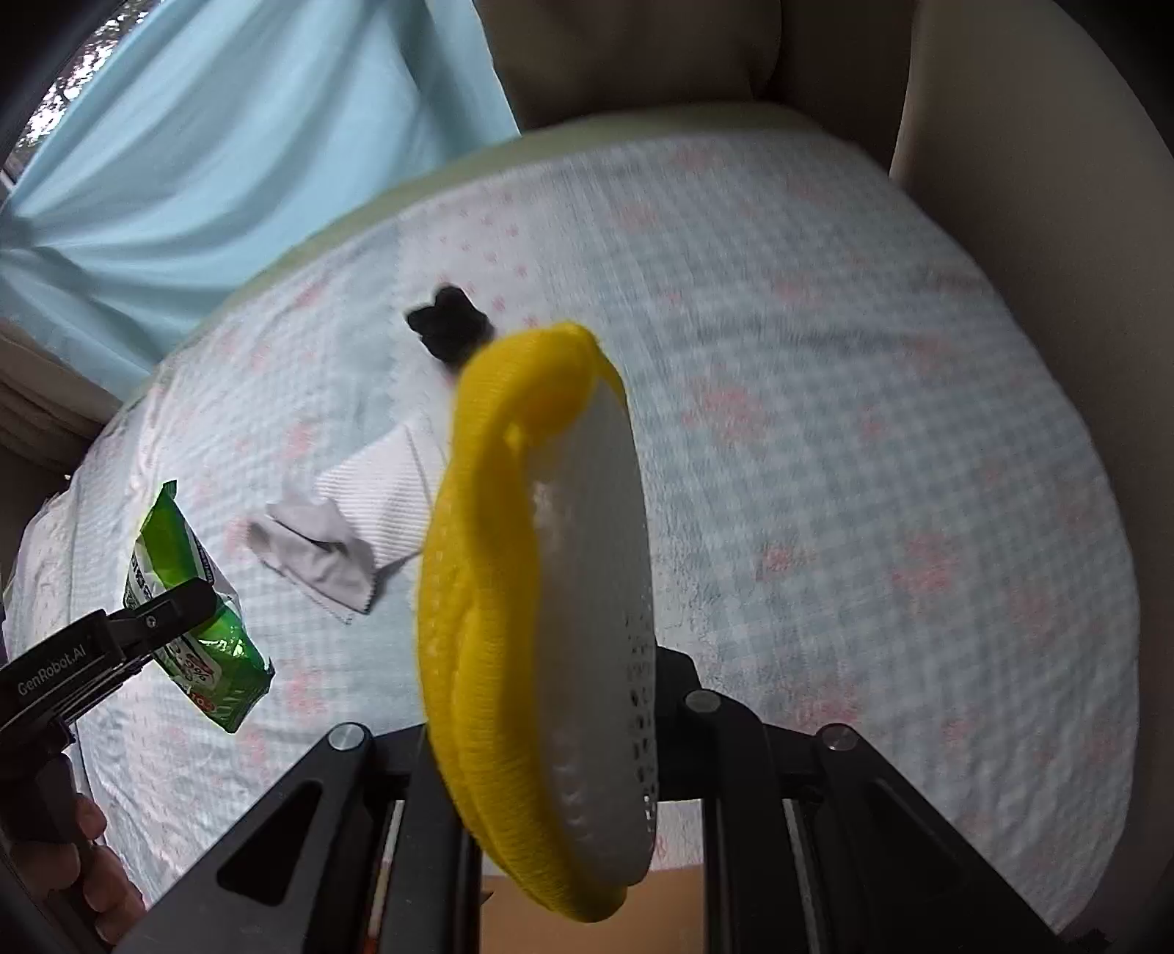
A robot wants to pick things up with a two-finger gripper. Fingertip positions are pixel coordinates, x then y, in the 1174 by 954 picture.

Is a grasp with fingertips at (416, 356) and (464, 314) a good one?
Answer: No

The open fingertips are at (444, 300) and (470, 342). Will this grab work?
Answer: Yes

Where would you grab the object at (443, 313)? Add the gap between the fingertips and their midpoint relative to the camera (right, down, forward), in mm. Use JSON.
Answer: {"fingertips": [[423, 370], [466, 285]], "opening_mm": 90, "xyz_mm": [-118, -146, 339]}

